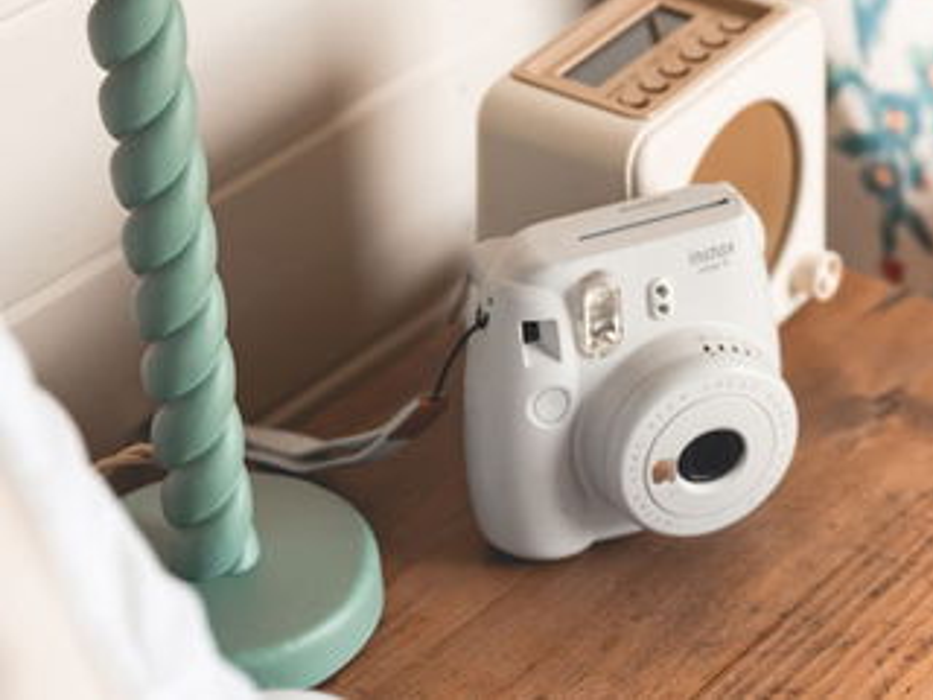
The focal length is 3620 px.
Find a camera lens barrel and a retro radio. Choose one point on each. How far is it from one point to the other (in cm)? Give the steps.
Camera lens barrel: at (692, 436), depth ~ 115.5 cm
Retro radio: at (672, 118), depth ~ 120.9 cm
Offset across the image ~ 10.3 cm
Depth offset = 120.9 - 115.5 = 5.4 cm
Distance = sqrt(offset across the image**2 + depth offset**2) = sqrt(10.3**2 + 5.4**2) = 11.6 cm
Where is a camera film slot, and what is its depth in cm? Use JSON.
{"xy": [654, 220], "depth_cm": 115.9}
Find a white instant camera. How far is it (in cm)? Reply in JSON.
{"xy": [625, 374], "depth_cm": 115.6}
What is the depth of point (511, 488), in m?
1.169
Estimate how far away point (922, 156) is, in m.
1.398
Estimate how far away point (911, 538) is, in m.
1.196
